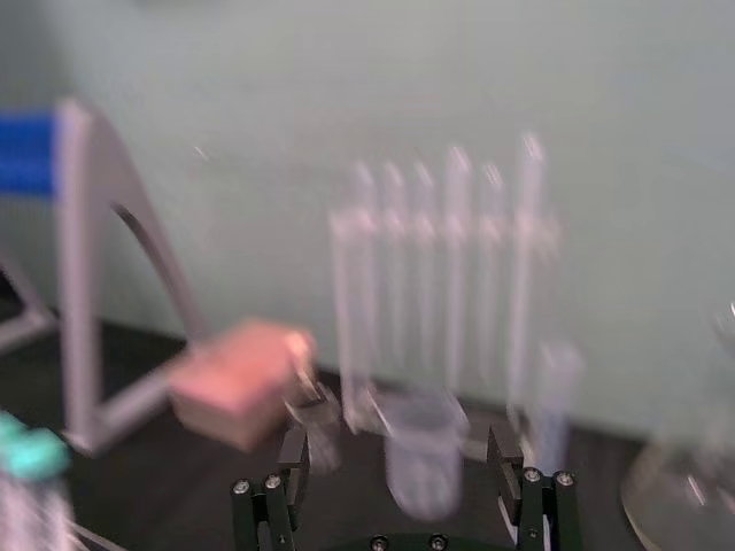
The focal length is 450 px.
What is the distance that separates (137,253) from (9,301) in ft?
0.993

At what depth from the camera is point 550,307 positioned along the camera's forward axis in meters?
0.635

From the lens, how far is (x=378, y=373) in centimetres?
81.2

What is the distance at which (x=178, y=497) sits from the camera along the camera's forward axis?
1.106 feet

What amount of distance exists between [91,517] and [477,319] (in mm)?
488

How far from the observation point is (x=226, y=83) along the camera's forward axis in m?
0.720

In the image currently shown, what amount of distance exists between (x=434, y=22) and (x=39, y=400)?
2.035 feet

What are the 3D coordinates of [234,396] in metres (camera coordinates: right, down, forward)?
(-0.112, 0.093, 0.368)

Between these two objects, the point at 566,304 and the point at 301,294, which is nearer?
the point at 566,304

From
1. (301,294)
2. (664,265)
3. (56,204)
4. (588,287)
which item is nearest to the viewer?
(664,265)

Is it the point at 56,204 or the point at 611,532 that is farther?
the point at 56,204

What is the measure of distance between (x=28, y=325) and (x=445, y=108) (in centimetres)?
61.7

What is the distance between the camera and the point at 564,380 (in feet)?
0.850

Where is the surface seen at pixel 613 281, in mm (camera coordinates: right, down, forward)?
(314, -1, 585)

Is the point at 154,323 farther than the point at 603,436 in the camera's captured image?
Yes

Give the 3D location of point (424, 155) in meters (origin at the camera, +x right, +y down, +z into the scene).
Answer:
(0.073, -0.178, 0.631)

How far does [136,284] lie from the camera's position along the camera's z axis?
40.08 inches

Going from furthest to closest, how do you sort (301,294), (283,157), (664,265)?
(301,294)
(283,157)
(664,265)

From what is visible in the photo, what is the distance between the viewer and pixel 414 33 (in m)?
0.579

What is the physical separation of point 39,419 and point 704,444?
1.775 feet

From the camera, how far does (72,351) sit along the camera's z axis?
358 mm

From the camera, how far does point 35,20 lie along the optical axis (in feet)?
2.754

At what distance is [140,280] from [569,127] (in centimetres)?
90.3
